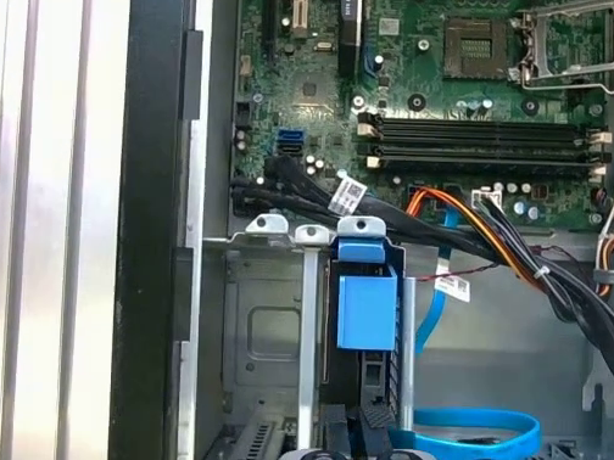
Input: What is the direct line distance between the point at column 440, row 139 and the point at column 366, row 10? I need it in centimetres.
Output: Best guess: 9.0 cm.
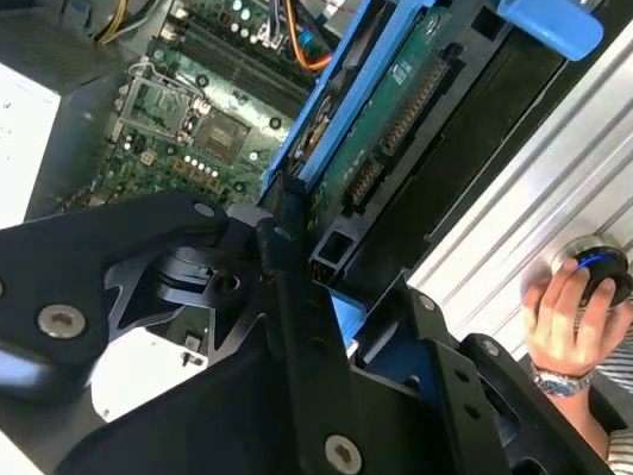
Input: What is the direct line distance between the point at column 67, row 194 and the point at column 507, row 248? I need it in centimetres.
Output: Best guess: 44.7 cm.
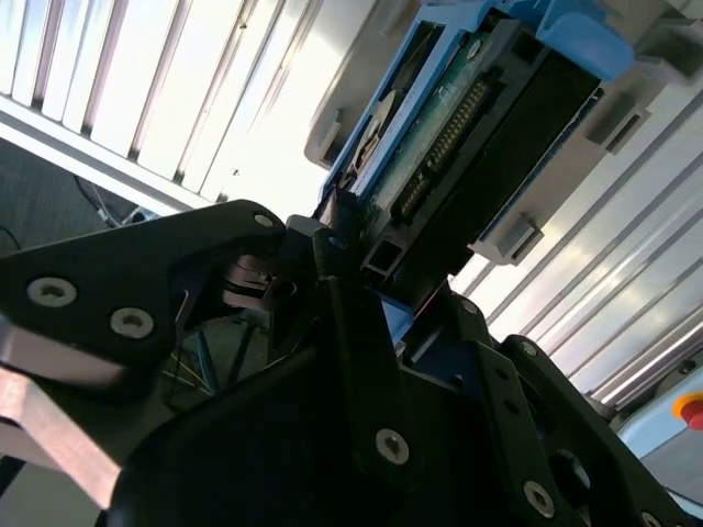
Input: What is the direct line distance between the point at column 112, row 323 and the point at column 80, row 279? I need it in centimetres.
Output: Best guess: 1.1 cm.
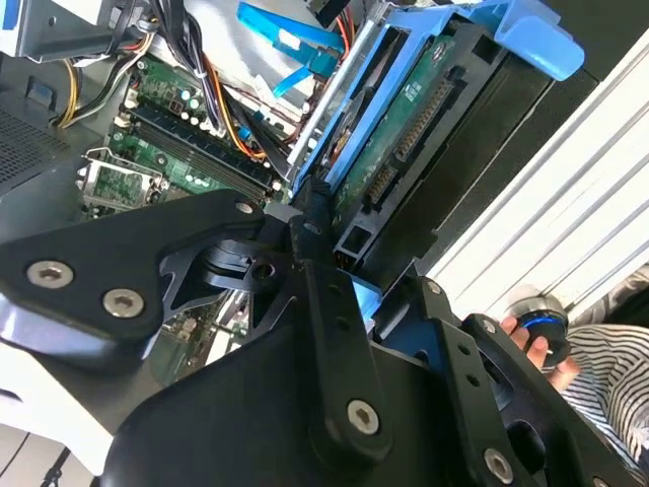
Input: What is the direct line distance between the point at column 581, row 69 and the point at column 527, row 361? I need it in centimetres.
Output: Best guess: 14.4 cm.
